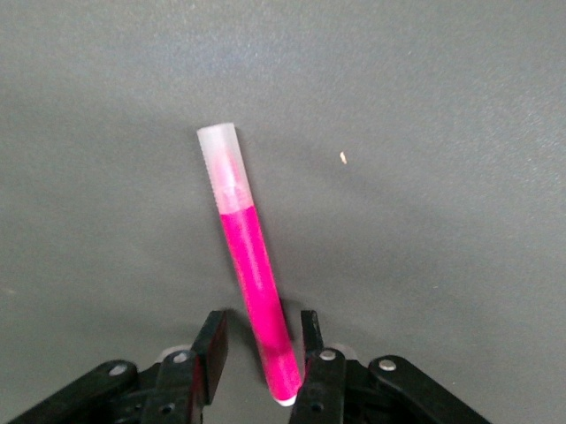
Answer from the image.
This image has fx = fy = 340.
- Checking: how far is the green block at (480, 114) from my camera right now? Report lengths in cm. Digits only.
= not visible
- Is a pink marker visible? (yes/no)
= yes
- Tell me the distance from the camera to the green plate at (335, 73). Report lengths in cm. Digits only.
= not visible
